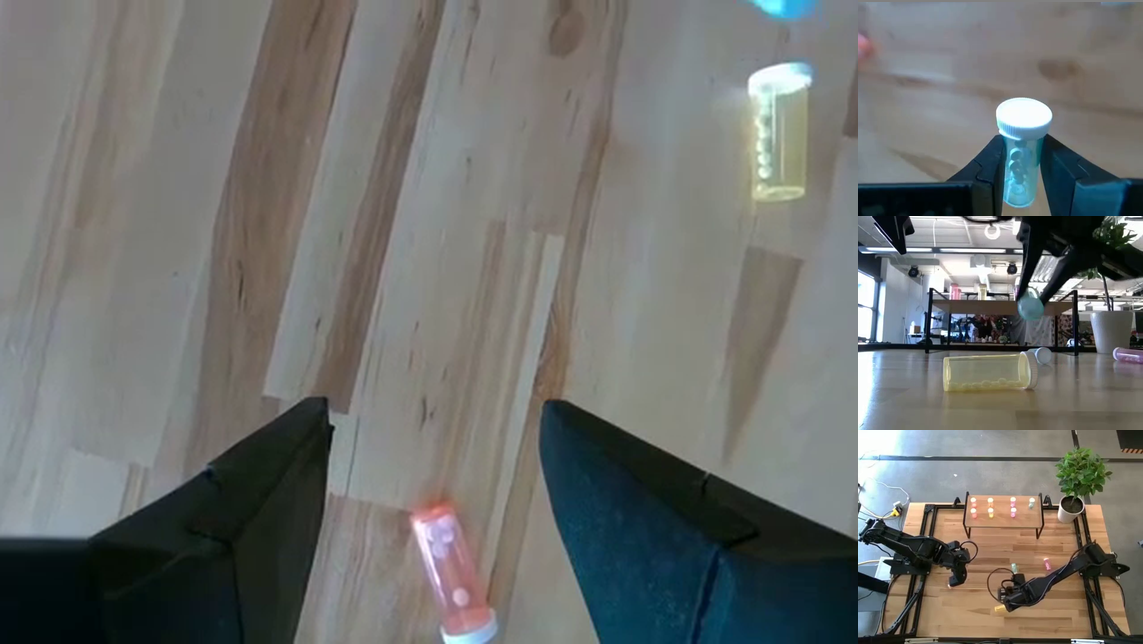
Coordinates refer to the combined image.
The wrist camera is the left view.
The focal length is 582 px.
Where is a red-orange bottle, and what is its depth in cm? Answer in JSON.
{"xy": [451, 573], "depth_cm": 28.8}
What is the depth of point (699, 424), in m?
0.297
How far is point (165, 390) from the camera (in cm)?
29.0
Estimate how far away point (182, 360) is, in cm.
29.0
